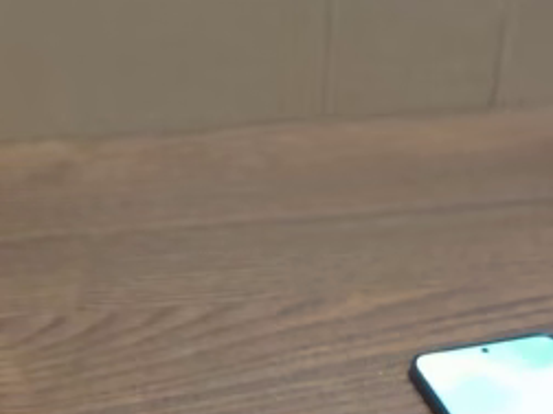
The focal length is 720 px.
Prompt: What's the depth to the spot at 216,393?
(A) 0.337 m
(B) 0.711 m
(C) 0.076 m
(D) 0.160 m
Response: (A) 0.337 m

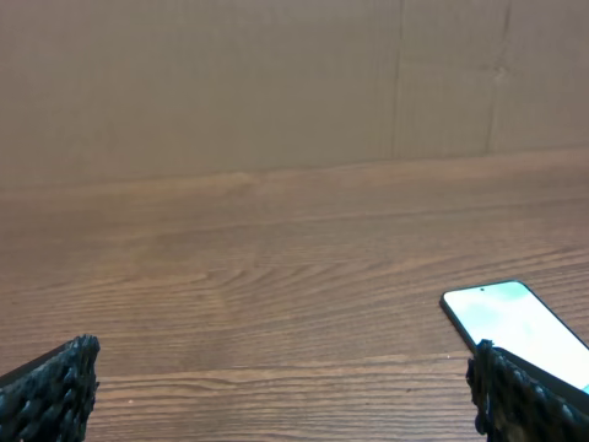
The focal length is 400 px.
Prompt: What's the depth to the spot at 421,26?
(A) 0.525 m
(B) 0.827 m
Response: (A) 0.525 m

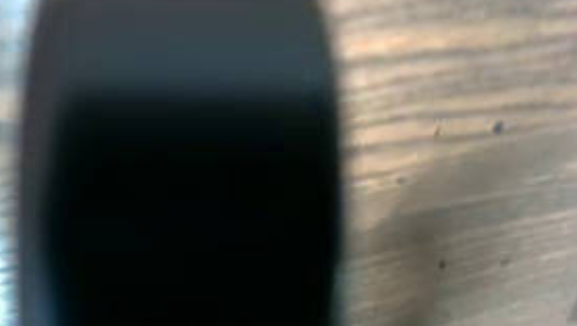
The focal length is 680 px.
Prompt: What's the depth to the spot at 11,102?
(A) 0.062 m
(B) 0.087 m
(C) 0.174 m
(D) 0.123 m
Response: (C) 0.174 m

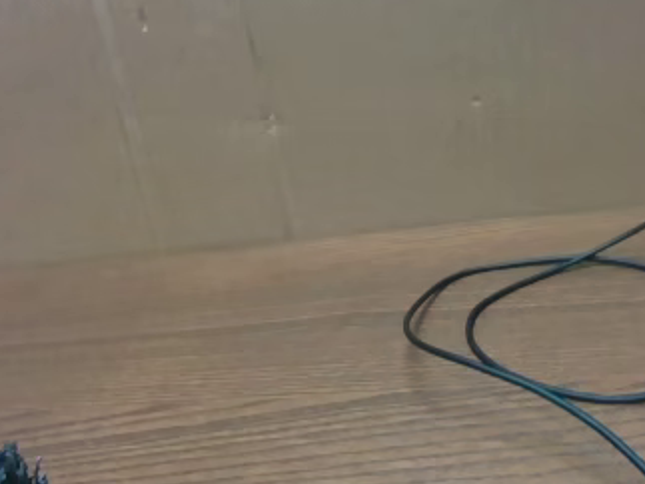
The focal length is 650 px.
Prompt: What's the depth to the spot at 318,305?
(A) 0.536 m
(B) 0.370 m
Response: (A) 0.536 m

